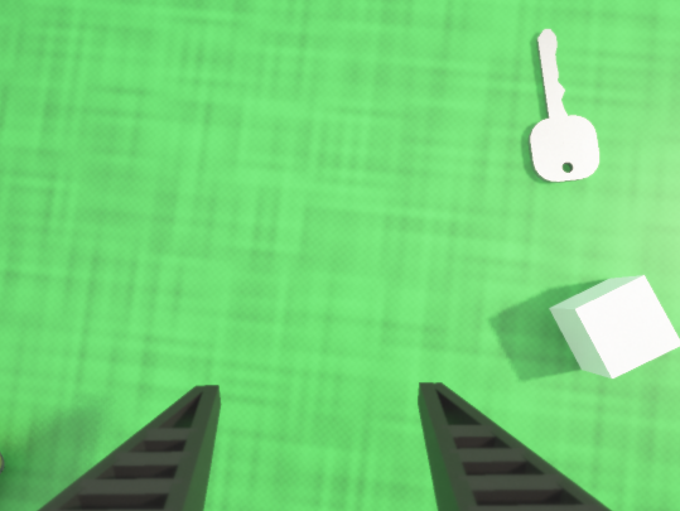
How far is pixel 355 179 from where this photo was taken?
0.703 feet

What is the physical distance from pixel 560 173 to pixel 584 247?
0.028 metres

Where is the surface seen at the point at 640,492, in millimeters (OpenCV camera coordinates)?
(103, 82, 204)

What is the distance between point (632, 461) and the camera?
20.5 centimetres

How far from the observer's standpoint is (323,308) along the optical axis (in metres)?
0.211

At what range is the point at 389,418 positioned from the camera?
207mm

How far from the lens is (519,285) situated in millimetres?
210

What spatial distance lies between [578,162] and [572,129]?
0.012 metres

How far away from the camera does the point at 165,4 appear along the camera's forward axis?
0.221m

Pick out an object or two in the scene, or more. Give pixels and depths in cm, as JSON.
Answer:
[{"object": "key", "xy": [559, 128], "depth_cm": 21.2}, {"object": "block", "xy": [616, 326], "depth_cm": 18.5}]

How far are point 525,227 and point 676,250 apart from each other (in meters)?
0.053

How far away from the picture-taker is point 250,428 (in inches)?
8.18

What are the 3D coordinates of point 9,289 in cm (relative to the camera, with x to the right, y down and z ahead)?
(-12.4, 1.3, 21.3)

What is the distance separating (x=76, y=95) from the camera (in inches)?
8.61

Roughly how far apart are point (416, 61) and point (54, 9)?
14.1 centimetres
